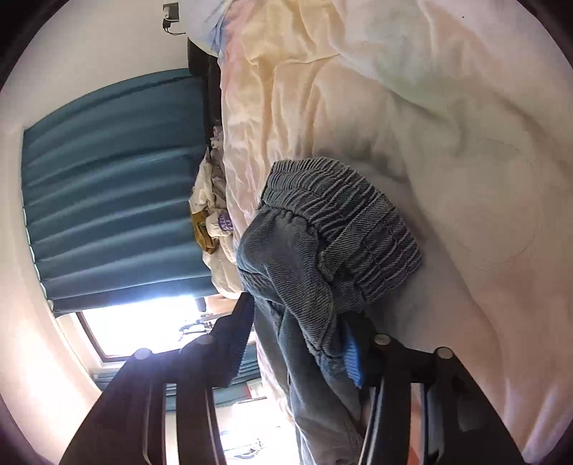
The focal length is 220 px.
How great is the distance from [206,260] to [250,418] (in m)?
1.200

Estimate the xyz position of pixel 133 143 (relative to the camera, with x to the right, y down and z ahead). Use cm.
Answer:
(-109.7, -67.3, 111.8)

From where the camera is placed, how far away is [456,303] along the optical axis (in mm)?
93

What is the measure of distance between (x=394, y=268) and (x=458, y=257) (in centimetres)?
3.7

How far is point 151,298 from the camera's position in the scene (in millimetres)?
1371

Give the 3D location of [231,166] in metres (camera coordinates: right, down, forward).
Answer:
(-0.136, -0.166, 0.461)

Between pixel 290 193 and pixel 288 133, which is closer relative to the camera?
pixel 290 193

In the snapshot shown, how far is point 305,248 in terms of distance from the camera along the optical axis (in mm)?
101

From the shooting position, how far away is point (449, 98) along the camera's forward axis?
0.070m

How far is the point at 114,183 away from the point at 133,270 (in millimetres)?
650

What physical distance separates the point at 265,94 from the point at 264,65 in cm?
4.4

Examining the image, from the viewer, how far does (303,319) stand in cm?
9.6

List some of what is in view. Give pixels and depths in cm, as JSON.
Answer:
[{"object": "elastic waistband", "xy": [343, 218], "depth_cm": 10.4}, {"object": "quilt", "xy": [447, 107], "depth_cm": 7.4}]

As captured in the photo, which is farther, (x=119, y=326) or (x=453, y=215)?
(x=119, y=326)

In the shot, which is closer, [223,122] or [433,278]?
[433,278]

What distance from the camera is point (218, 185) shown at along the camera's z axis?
3.235 feet

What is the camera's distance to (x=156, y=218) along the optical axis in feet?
4.302

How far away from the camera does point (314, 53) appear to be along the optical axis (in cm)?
15.1
